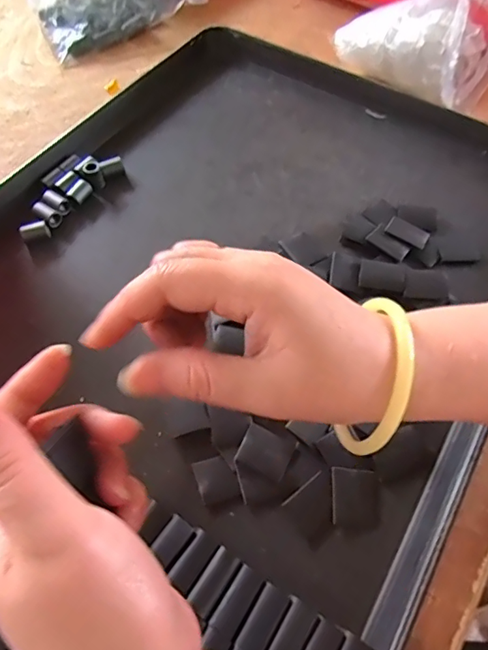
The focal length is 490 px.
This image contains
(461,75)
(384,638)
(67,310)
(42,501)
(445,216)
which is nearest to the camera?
(42,501)

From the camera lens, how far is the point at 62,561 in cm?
14.7

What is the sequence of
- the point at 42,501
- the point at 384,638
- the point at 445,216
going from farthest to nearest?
the point at 445,216 → the point at 384,638 → the point at 42,501

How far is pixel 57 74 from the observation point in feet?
1.673

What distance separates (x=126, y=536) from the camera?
0.553 ft

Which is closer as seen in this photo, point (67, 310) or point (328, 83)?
point (67, 310)

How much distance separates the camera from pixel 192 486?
0.972 ft

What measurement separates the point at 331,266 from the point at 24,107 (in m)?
0.347

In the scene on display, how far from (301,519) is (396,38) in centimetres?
42.2

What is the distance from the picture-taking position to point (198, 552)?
10.43 inches

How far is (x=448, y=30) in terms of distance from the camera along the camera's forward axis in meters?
0.415

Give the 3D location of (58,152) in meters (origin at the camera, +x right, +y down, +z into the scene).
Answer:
(-0.158, -0.147, 0.416)

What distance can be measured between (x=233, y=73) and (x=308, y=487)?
0.423m

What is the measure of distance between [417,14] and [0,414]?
18.85 inches

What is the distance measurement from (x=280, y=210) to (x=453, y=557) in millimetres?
275

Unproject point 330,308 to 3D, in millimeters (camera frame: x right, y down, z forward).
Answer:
(34, -6, 191)

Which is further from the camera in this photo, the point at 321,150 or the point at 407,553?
the point at 321,150

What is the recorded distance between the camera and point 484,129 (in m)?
0.447

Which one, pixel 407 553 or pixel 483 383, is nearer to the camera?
pixel 483 383

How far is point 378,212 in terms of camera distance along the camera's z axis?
0.410 m

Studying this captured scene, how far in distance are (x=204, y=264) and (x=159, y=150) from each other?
0.965 ft

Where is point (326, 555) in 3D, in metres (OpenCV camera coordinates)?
(0.046, 0.129, 0.280)

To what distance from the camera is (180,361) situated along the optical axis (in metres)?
0.191
